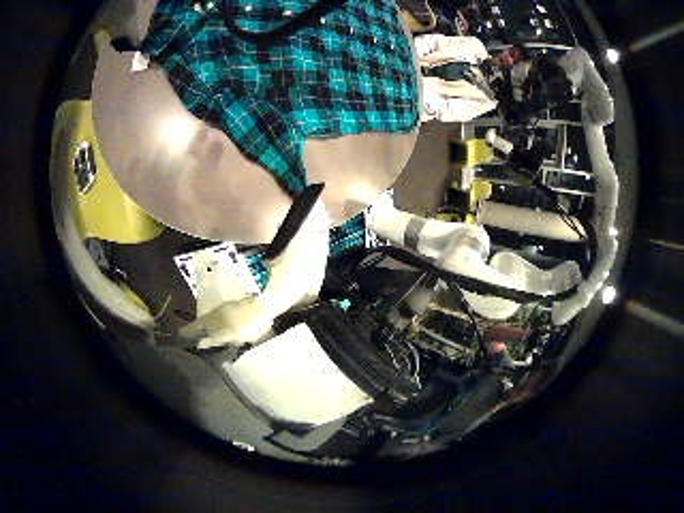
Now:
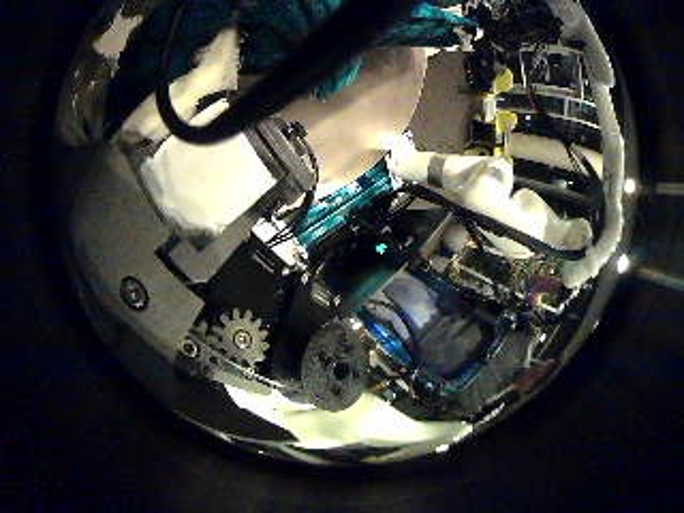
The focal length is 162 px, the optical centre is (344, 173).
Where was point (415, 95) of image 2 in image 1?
[405, 156]
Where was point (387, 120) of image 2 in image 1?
[375, 176]
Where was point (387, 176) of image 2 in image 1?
[363, 230]
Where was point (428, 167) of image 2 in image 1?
[406, 228]
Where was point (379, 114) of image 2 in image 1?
[368, 168]
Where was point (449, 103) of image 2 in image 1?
[430, 169]
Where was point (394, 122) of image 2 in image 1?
[380, 179]
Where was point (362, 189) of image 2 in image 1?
[334, 239]
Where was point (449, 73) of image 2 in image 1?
[435, 141]
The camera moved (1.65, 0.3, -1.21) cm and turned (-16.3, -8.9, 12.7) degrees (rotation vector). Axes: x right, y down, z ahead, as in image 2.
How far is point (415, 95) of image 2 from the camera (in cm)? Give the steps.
In image 1: (405, 156)
Lens distortion: too large to triangulate
Depth ~ 40.5 cm
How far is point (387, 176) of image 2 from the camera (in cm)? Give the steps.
In image 1: (363, 230)
Lens distortion: small
With the camera's turn undone = (363, 230) rotated by (16.3, 8.9, -12.7) degrees = (394, 175)
Shift in x = 394 - 387 = 7 px, too small to triangulate
Depth ~ 49.2 cm
